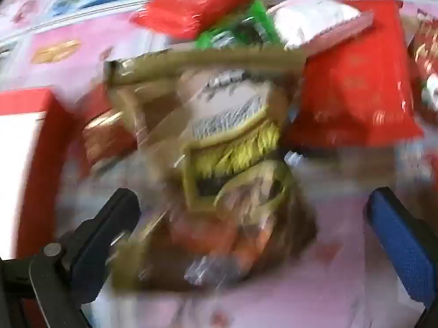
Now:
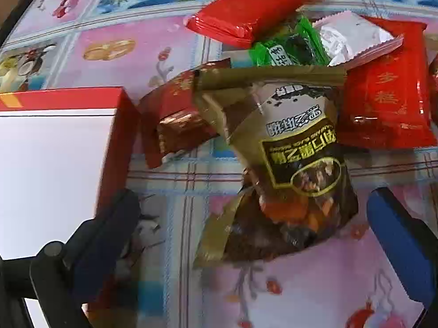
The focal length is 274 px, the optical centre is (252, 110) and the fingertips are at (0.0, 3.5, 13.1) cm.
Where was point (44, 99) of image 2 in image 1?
out of view
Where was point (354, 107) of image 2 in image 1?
[316, 100]
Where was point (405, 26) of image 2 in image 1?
[376, 3]
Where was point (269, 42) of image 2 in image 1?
[216, 30]
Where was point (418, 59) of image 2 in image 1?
[394, 39]
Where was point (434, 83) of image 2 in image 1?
[415, 67]
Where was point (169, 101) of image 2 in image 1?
[98, 101]
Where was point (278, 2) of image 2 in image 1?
out of view
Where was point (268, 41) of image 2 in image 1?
[215, 29]
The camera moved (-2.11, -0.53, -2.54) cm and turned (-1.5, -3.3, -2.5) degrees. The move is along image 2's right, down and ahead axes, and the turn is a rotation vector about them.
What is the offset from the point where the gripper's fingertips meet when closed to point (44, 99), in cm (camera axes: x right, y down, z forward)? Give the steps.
Same point in image 1: out of view, so can't triangulate
Depth by eye ≈ 15.2 cm
Right of the camera ≈ -14.7 cm
Down from the camera ≈ -0.8 cm
Offset = (right, down, depth) - fingertips = (-14.7, -0.8, 15.2) - (0.0, 3.5, 13.1) = (-14.7, -4.3, 2.1) cm
Would closing now pinch that exact spot? no
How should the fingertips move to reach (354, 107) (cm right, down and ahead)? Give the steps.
Same point in image 1: (316, 100)
Lens distortion: too large to triangulate
Depth by eye ≈ 14.8 cm
Right of the camera ≈ 5.8 cm
Down from the camera ≈ -0.2 cm
Offset = (right, down, depth) - fingertips = (5.8, -0.2, 14.8) - (0.0, 3.5, 13.1) = (5.8, -3.7, 1.7) cm
Would closing now pinch that exact spot? no
